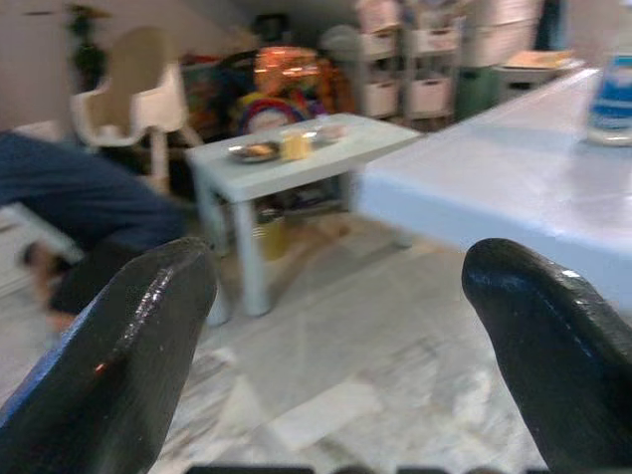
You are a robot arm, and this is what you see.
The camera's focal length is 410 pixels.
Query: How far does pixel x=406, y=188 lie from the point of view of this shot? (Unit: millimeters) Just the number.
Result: 359
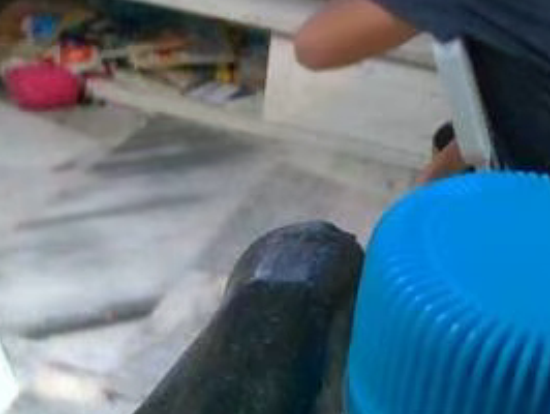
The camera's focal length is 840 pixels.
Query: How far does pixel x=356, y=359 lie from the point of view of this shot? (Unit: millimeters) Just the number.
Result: 66
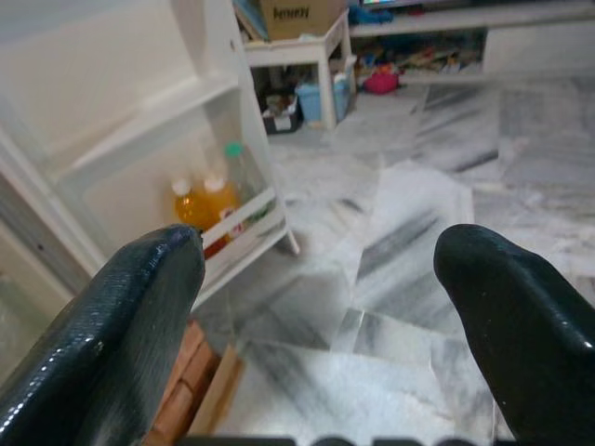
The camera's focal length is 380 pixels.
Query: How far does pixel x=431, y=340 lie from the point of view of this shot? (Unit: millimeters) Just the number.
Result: 877
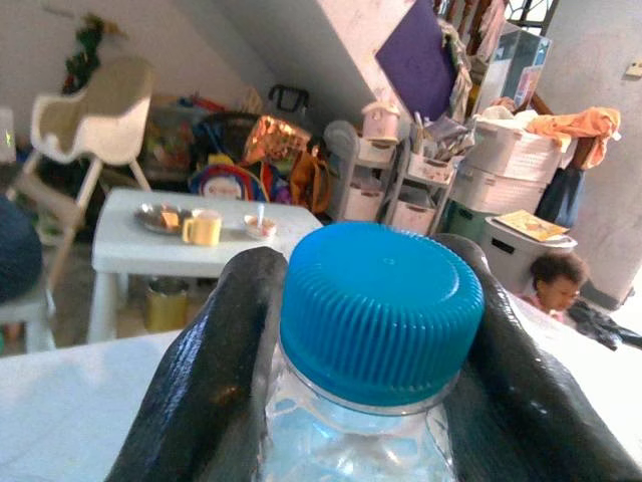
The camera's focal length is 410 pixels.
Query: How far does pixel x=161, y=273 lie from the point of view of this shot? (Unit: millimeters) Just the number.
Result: 1005
